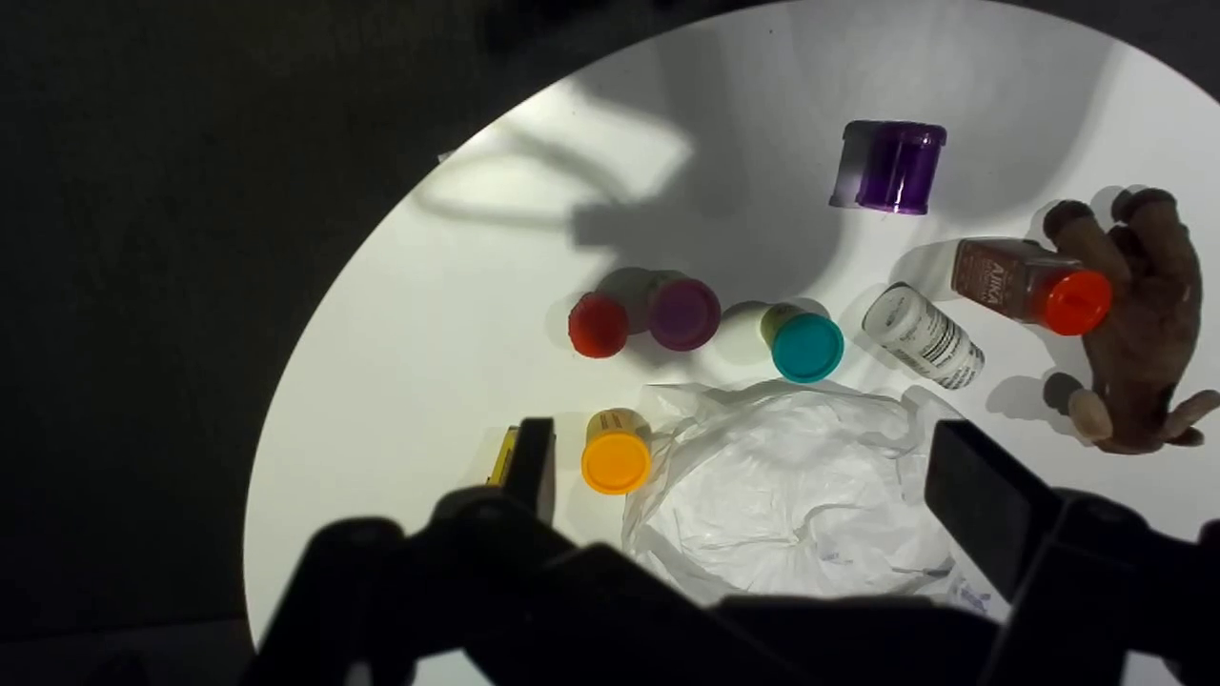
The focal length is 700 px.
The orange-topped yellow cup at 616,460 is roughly 2 inches across.
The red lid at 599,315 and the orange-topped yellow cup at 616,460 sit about 4 inches from each other.
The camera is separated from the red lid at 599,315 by 19 inches.
